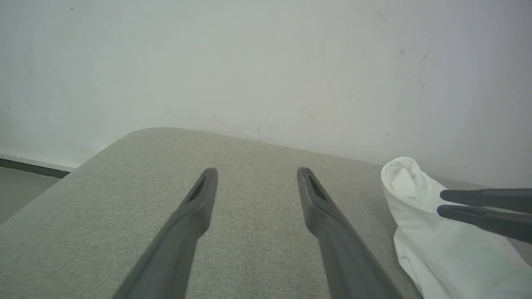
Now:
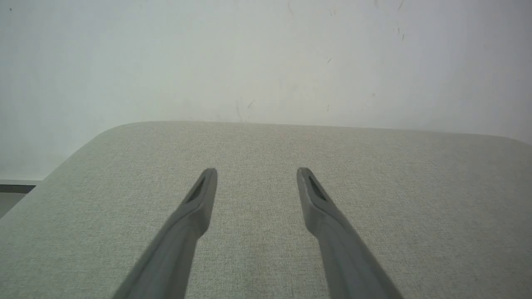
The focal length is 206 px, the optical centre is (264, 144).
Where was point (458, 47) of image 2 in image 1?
[474, 102]
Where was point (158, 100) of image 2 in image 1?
[186, 109]
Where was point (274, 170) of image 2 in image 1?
[294, 194]
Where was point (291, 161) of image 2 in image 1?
hidden
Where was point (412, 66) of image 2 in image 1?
[429, 112]
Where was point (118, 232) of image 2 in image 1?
[151, 230]
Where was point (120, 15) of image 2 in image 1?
[169, 29]
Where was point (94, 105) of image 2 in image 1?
[126, 104]
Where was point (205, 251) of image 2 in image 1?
[229, 259]
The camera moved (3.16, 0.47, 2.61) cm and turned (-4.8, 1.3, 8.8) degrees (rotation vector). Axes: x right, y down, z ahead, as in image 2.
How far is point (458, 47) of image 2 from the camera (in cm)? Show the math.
Same point in image 1: (474, 102)
Lens distortion: too large to triangulate
Depth by eye ≈ 52.4 cm
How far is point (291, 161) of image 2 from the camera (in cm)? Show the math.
Same point in image 1: hidden, so can't triangulate
Depth by eye ≈ 29.9 cm
